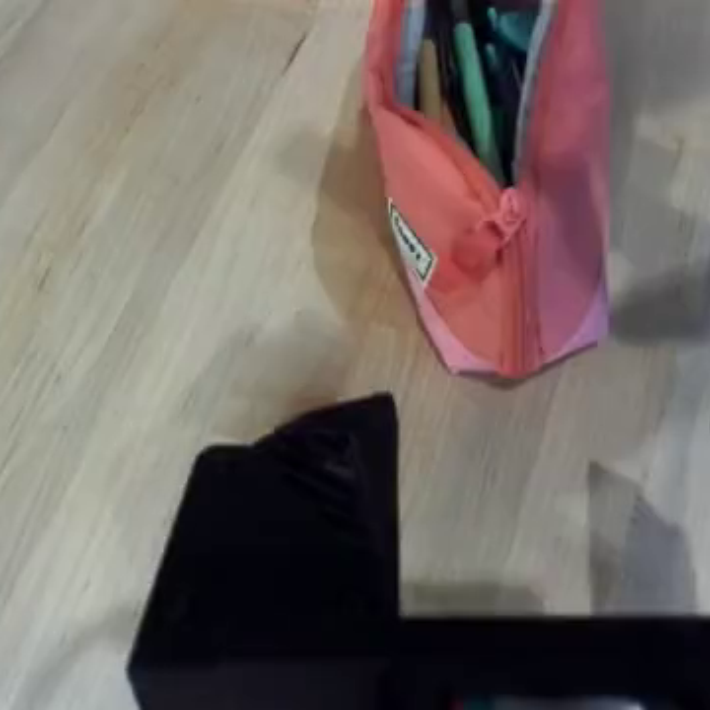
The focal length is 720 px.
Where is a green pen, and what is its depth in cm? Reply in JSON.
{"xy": [464, 32], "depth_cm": 34.7}
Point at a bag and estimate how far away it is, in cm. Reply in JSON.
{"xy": [503, 245], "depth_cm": 25.4}
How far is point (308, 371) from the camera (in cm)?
32.2
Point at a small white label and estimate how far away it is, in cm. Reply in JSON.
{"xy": [421, 257], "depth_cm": 30.2}
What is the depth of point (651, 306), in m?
0.35
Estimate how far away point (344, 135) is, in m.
0.37
